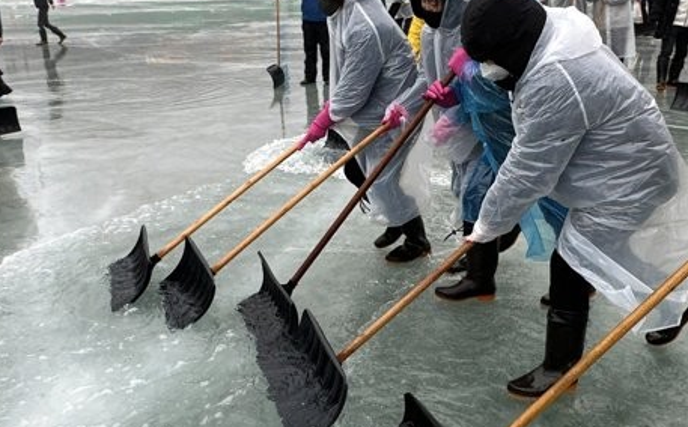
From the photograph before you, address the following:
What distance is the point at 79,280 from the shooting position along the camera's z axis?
11.2 feet

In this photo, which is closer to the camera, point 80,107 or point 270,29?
point 80,107

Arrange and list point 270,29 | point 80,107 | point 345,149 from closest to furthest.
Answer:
point 345,149
point 80,107
point 270,29

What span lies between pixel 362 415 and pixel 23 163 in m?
4.17

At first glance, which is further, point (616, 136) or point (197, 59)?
point (197, 59)

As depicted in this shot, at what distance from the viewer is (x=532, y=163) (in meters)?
2.31

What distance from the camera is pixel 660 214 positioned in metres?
2.47

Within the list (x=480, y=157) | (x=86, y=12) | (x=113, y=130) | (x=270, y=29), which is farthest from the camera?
(x=86, y=12)

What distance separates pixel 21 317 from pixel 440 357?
72.1 inches

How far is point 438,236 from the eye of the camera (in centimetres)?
416

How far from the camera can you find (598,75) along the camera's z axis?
2.31m

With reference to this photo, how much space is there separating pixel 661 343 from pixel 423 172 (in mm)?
1310

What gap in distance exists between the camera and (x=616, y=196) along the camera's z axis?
7.84ft

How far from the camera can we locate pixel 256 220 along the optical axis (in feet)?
13.9

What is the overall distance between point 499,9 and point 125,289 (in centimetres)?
198

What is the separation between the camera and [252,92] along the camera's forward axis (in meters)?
8.54

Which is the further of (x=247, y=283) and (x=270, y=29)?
(x=270, y=29)

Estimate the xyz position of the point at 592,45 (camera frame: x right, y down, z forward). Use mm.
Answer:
(757, -518, 2359)

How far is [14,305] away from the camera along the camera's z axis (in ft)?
10.3

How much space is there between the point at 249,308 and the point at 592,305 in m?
1.55

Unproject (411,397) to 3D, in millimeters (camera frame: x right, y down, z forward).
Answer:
(182, 517, 2018)

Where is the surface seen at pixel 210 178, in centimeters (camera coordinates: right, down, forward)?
(-97, -25, 507)

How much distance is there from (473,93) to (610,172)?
0.67 meters
